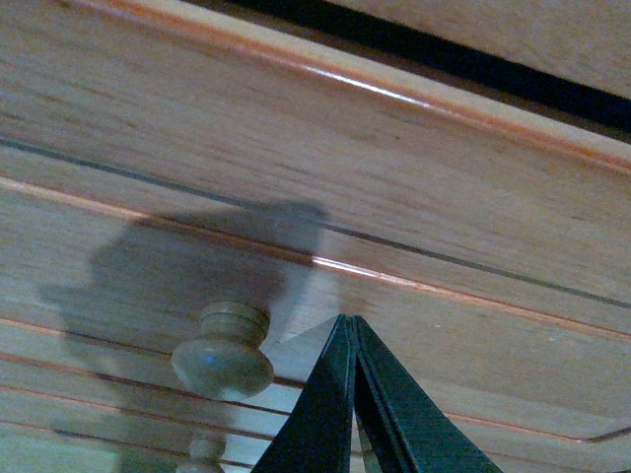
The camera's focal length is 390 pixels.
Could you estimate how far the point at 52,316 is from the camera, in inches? 4.3
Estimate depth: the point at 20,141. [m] 0.065
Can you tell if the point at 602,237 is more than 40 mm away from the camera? yep
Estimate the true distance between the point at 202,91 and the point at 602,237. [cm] 7.4
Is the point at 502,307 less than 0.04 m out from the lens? nope
